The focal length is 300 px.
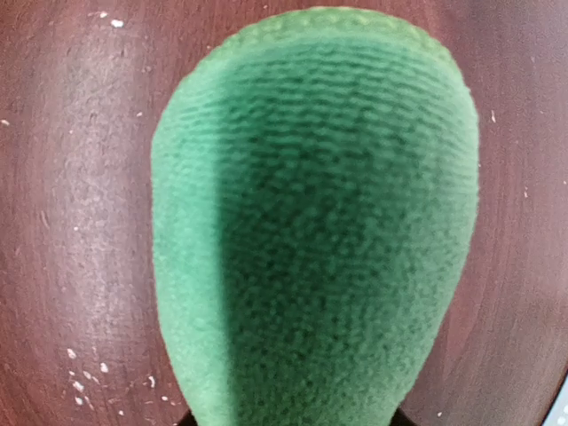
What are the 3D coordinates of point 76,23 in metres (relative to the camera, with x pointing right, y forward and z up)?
(-0.072, 0.070, 0.064)

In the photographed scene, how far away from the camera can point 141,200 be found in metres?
0.08

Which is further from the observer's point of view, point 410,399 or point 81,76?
point 410,399

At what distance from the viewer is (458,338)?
12.3 centimetres

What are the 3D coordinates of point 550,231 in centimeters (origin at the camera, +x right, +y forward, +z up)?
(16.5, 13.9, -1.3)

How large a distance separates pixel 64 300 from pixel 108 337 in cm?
2.0

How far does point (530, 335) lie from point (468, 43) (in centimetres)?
18.5

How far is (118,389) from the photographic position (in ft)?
0.28

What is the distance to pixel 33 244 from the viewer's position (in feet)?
0.24

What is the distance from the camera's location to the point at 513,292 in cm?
13.2

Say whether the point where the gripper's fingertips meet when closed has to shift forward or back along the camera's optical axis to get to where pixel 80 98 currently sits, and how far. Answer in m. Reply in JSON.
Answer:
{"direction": "back", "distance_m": 0.017}

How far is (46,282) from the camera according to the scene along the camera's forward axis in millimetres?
76

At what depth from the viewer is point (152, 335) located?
0.09 metres

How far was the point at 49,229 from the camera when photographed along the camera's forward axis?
0.08 metres

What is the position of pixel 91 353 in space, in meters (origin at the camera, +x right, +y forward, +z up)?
(-0.069, 0.082, -0.050)

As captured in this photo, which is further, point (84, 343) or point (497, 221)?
point (497, 221)

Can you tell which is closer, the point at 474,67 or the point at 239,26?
the point at 239,26

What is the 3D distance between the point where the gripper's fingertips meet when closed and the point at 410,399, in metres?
0.07

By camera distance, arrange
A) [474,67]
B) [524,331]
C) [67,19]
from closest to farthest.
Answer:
[67,19]
[474,67]
[524,331]

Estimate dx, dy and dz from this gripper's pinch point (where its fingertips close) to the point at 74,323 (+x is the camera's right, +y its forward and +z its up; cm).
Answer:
(-7.5, -1.2, 1.6)

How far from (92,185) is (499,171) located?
16.7cm

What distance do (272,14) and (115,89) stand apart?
5.7cm

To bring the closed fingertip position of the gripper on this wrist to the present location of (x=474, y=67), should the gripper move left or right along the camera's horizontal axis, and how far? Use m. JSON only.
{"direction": "right", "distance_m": 0.085}

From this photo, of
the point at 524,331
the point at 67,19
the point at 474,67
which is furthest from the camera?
the point at 524,331

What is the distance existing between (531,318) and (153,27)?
0.25m

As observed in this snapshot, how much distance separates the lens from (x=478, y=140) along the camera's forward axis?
4.49 inches

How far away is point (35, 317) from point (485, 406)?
9.85 inches
